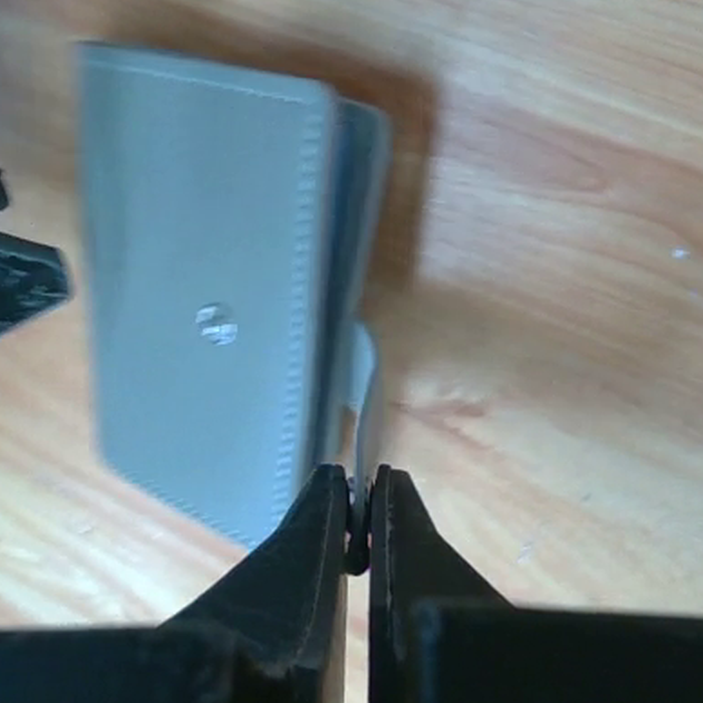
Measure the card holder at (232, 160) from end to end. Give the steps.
True span ≈ 10.3 cm
Endpoints: (234, 67), (234, 539)
Apparent span = 539 - 67 = 472 px
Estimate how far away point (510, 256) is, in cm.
16.3
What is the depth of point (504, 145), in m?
0.155
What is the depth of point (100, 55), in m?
0.159
